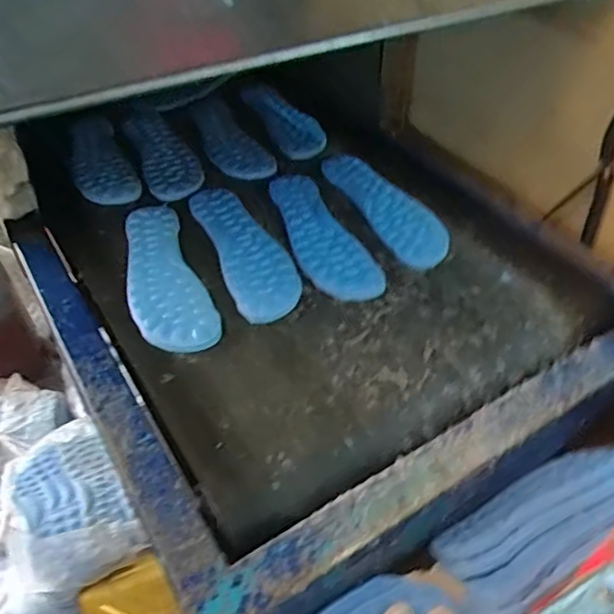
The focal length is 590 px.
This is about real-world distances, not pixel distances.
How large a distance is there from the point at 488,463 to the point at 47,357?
1.157 meters

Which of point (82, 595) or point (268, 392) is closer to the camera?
point (268, 392)

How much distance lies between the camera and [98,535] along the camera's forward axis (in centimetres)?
79.4

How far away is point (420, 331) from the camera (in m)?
0.630

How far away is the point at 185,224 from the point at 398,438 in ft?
1.317

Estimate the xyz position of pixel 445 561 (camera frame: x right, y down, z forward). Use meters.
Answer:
(0.122, 0.225, 0.520)

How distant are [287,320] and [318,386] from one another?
0.099 m

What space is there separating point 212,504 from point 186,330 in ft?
0.616

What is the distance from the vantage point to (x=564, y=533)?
0.544m

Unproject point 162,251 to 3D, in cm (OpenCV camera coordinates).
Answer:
(-17.4, -6.7, 71.1)

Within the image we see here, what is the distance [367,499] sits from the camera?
489 millimetres

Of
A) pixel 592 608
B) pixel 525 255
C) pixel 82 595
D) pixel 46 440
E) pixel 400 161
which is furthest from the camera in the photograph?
pixel 400 161

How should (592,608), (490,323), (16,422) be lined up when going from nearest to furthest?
(592,608)
(490,323)
(16,422)

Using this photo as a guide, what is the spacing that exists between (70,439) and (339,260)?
0.514 metres

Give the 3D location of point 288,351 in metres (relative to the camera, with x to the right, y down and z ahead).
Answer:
(-0.020, 0.047, 0.615)

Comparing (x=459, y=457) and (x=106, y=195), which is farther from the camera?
(x=106, y=195)

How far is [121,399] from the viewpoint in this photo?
0.558m

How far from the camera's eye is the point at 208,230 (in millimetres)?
761

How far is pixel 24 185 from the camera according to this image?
26.42 inches

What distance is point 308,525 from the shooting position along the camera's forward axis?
47.1 cm

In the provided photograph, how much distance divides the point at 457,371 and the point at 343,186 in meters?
0.345

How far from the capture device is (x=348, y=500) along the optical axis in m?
0.490

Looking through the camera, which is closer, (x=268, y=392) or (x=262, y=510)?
(x=262, y=510)
